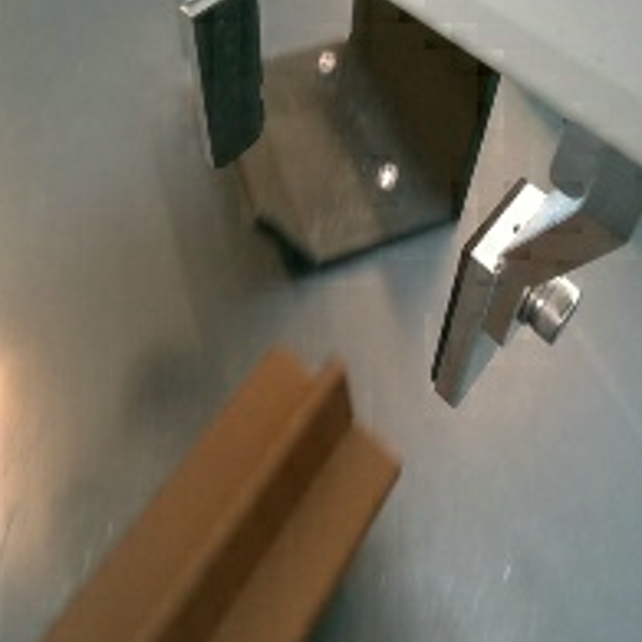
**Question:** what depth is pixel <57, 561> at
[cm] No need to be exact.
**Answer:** 17 cm

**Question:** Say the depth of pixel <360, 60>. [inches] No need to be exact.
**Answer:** 12 in

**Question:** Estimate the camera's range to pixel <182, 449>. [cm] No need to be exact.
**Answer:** 19 cm

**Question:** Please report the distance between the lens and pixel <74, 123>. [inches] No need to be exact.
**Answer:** 11 in

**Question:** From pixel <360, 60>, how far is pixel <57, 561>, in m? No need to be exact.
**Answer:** 0.24 m

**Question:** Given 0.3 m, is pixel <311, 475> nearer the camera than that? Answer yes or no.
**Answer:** yes

